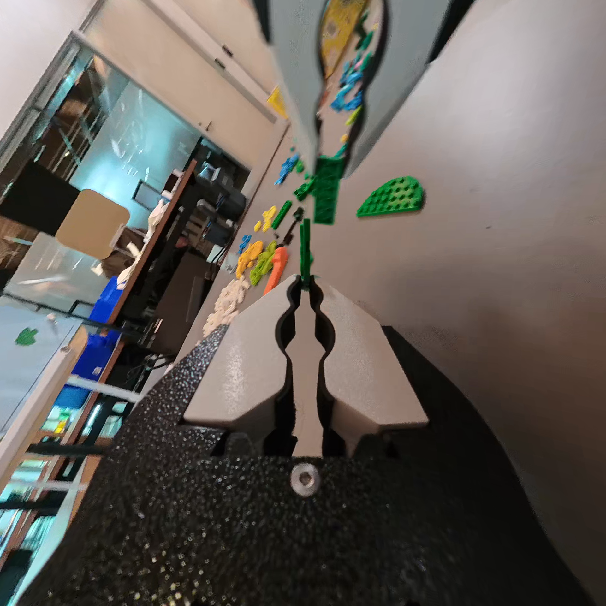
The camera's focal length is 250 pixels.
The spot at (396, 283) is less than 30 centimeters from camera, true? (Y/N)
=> Y.
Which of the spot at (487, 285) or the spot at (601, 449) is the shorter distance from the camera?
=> spot at (601, 449)
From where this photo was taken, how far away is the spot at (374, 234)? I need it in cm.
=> 20.5
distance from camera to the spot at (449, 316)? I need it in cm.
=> 13.2
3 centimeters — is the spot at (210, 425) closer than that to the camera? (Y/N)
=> N.
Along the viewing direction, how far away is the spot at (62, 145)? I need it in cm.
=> 300.0
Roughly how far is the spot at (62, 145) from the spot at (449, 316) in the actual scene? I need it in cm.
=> 449.6
